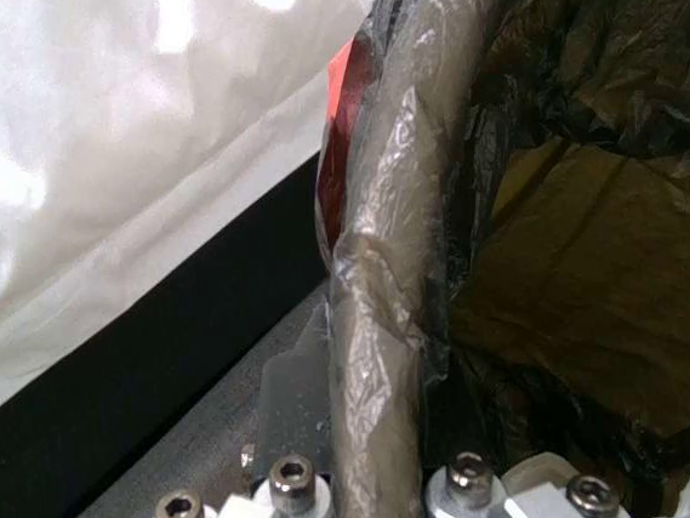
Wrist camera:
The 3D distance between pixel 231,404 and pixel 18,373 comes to 17.3 cm.
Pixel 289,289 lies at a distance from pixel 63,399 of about 19.2 cm.
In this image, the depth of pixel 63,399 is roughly 36.0 cm.
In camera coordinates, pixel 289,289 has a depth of 49.3 cm.
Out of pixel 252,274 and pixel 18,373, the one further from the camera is pixel 252,274.
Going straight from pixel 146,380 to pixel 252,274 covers 10.0 cm.
